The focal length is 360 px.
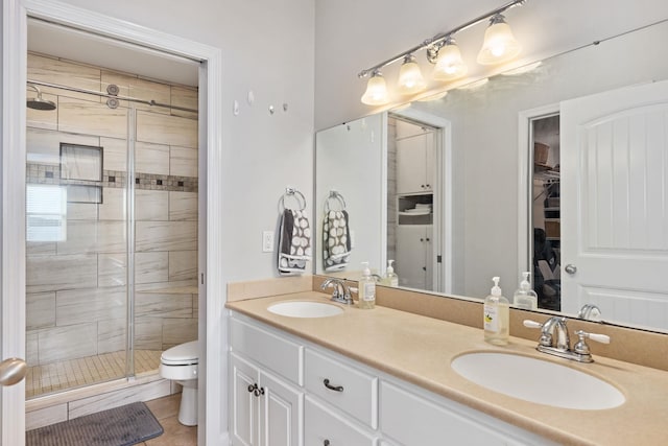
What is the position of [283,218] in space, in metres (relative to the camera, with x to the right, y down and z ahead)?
(-0.30, -0.02, 2.12)

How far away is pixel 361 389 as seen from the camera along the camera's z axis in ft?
3.68

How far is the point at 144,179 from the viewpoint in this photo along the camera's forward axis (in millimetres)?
3199

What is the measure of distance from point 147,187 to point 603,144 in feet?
10.7

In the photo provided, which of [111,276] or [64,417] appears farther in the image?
[111,276]

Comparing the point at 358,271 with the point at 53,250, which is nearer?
the point at 358,271

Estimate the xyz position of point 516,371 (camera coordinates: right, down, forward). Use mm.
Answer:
(573, 466, 1138)

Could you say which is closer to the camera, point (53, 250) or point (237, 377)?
point (237, 377)

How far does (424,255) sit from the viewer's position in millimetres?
1714

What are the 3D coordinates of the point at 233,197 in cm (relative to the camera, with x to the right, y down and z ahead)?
(-55, -14, 196)

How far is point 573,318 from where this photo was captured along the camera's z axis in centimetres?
120

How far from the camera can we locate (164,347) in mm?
3236

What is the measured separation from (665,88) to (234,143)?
1755 mm

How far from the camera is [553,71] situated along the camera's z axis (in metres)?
1.28

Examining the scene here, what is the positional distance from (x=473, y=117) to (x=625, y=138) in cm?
55

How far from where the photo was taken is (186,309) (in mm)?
3299

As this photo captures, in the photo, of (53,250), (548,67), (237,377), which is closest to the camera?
(548,67)

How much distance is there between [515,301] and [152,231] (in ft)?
9.79

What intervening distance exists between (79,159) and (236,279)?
6.48 ft

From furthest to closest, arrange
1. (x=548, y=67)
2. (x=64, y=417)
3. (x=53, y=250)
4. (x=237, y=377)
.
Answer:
(x=53, y=250) > (x=64, y=417) > (x=237, y=377) > (x=548, y=67)

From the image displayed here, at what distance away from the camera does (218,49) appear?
6.25 feet

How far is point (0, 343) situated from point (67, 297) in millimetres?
1720

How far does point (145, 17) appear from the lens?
1706 millimetres
